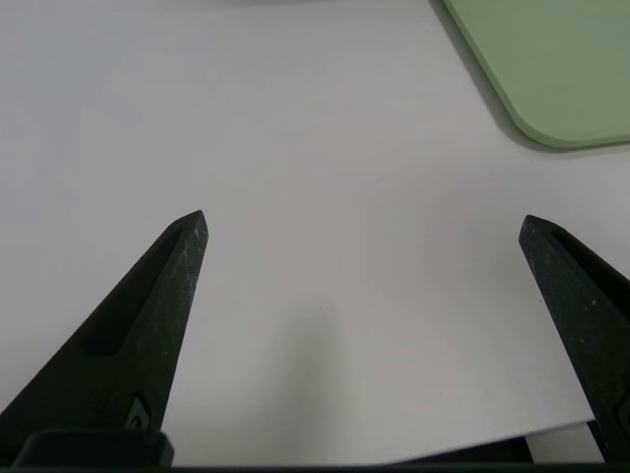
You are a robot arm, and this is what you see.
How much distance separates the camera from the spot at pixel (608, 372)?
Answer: 82 mm
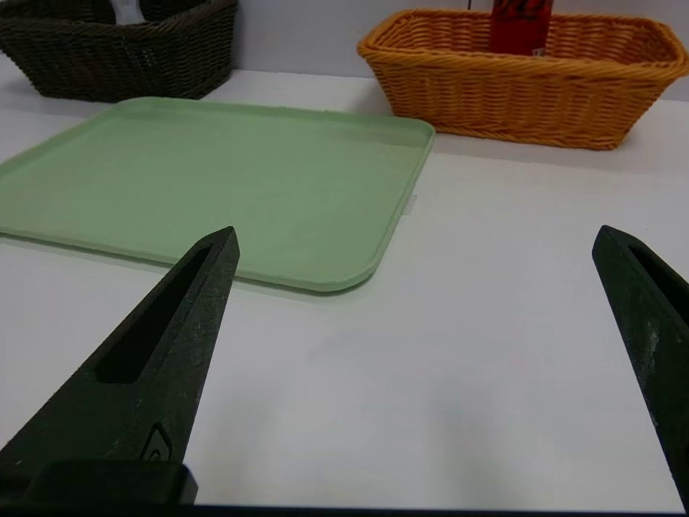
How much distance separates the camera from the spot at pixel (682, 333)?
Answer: 78 mm
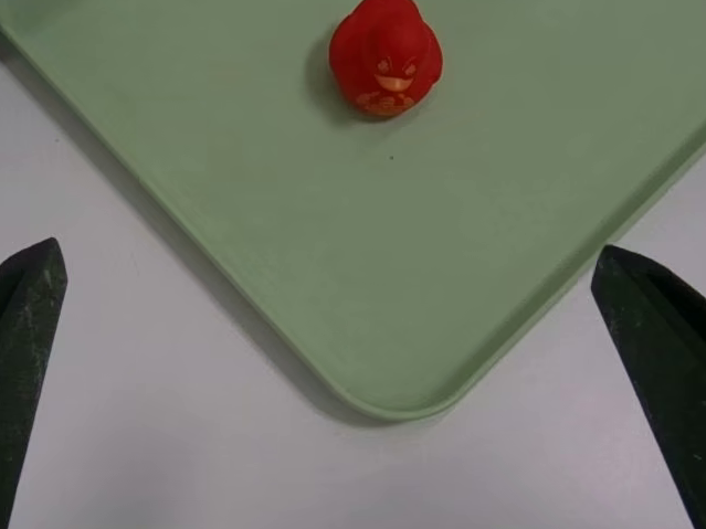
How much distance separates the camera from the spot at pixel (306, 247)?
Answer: 282 mm
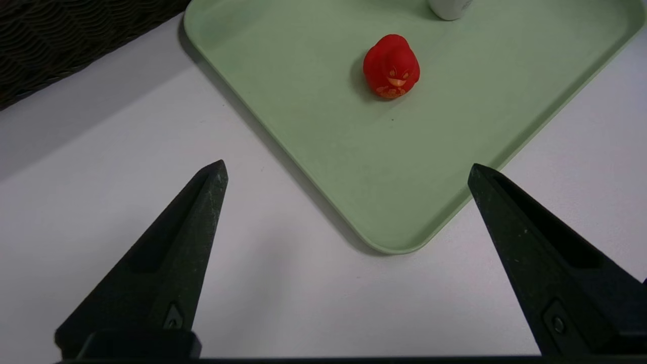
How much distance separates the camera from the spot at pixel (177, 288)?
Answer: 77 mm
